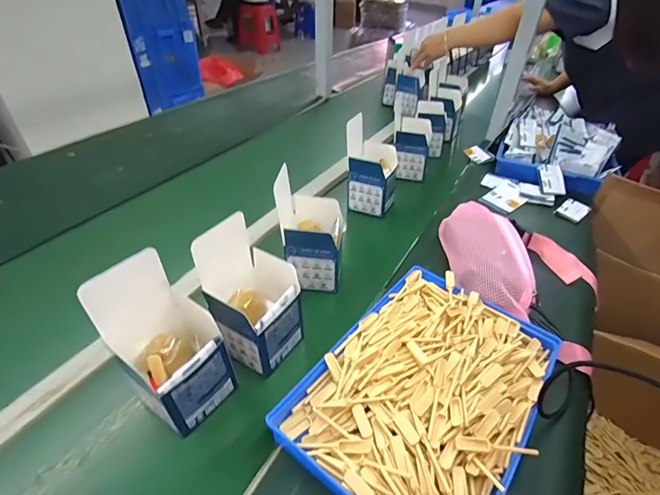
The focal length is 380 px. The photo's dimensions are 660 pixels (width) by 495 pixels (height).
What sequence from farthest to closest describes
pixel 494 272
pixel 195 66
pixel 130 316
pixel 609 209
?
pixel 195 66 → pixel 609 209 → pixel 494 272 → pixel 130 316

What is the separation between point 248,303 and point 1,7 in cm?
194.0

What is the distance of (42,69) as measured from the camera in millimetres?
1829

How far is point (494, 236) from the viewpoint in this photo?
0.627m

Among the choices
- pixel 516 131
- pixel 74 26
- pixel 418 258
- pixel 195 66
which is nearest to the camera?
pixel 418 258

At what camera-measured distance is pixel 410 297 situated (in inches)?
21.14

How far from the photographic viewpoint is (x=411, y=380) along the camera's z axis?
0.434m

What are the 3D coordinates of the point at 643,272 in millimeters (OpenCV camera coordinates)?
(743, 60, 819)

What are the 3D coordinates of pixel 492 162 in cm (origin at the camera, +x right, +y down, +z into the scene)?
(41.8, -21.8, 92.3)

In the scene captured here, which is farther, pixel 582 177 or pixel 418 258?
pixel 582 177

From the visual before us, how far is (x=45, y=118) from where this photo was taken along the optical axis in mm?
1878

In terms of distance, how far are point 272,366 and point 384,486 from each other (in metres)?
0.199

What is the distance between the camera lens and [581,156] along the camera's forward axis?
822 millimetres

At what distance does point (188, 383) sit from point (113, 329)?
0.301 feet

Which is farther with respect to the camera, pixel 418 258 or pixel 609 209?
pixel 609 209

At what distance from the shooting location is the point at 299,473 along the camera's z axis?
15.92 inches

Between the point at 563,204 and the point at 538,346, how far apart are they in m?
0.439

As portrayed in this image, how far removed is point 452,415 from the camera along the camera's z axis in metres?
0.386

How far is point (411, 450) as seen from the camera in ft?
1.245

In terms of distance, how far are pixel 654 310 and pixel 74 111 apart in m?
2.467

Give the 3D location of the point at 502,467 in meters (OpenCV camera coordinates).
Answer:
(0.177, 0.226, 0.370)

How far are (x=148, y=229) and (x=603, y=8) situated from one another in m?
1.299

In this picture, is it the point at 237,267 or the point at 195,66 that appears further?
the point at 195,66
